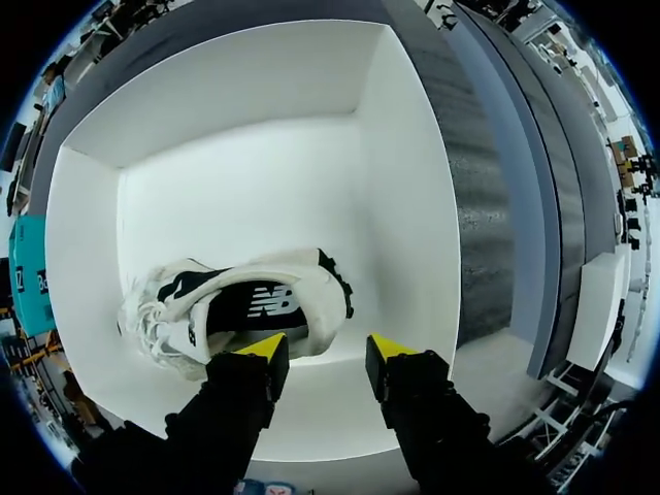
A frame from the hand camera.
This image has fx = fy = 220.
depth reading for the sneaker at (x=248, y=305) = 19.1 cm
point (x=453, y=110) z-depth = 24.2 cm
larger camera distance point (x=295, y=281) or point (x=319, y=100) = point (x=319, y=100)
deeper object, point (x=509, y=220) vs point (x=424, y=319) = point (x=509, y=220)
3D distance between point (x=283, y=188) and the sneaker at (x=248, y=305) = 12.8 cm
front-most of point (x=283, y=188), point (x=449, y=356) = point (x=449, y=356)
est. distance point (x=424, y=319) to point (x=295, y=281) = 9.0 cm
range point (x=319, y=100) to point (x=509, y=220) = 32.6 cm
